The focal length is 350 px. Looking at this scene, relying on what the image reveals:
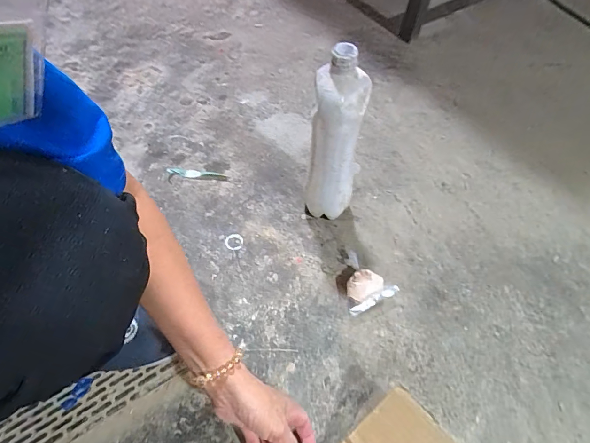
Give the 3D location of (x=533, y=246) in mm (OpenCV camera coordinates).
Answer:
(408, 42, 592)

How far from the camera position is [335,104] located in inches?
16.13

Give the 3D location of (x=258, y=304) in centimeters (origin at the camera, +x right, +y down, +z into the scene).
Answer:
(-5.5, 12.5, 52.0)

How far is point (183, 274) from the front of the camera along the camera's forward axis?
349mm

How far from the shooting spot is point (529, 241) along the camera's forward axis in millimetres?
596

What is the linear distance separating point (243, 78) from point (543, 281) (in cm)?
71.8

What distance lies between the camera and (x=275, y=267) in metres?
0.554

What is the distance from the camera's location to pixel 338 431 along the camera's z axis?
0.433m

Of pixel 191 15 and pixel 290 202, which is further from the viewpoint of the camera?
pixel 191 15

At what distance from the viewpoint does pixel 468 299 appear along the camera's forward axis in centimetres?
53.4

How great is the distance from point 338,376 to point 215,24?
2.947 ft

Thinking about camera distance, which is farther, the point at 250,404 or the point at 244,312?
the point at 244,312

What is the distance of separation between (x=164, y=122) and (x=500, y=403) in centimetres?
74.3

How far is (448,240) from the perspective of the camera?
0.589 meters

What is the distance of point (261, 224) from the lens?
1.958 feet

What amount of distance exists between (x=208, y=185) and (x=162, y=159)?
0.109m

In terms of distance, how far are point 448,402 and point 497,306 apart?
0.169m

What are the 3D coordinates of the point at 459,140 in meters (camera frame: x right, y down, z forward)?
(0.342, -0.167, 0.719)

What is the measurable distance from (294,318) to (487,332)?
28.3 centimetres

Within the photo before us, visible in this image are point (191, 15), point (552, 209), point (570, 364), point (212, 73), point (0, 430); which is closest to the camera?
point (0, 430)

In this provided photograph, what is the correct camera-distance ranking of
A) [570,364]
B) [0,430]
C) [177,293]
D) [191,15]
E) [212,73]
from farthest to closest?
[191,15]
[212,73]
[570,364]
[0,430]
[177,293]

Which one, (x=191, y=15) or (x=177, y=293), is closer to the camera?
(x=177, y=293)

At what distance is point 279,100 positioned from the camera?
2.530 ft
